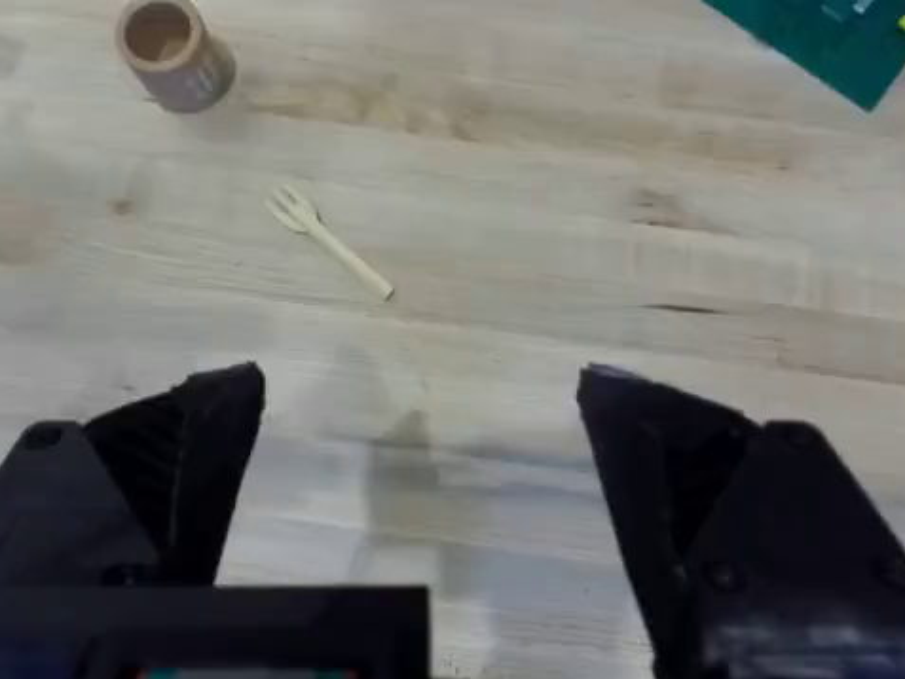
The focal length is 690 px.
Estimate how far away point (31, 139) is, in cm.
50.6
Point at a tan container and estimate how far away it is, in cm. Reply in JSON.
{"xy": [179, 59], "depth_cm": 45.4}
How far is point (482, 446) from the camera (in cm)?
47.4
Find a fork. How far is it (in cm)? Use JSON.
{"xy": [289, 205], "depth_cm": 49.7}
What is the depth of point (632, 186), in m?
0.504
